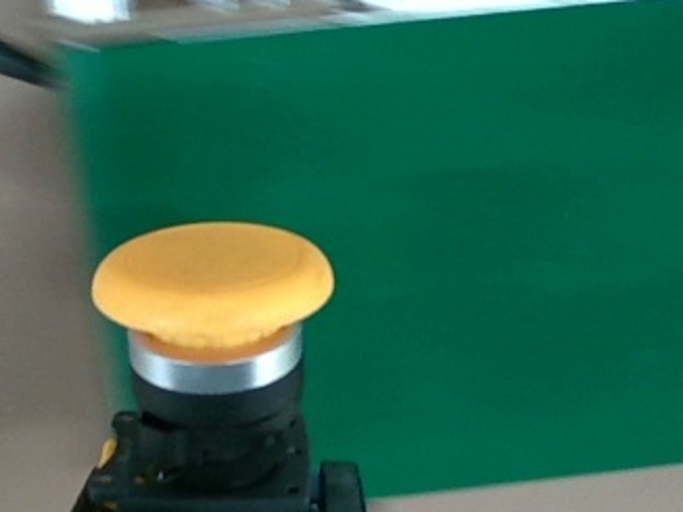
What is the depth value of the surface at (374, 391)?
Roughly 24.8 cm.
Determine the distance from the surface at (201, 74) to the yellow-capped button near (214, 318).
Roughly 10.3 cm.
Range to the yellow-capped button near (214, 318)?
Roughly 12.8 cm.
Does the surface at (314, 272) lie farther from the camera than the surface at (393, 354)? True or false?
False.
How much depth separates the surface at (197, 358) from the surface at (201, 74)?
Roughly 8.1 cm.
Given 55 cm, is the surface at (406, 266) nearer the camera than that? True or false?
True.
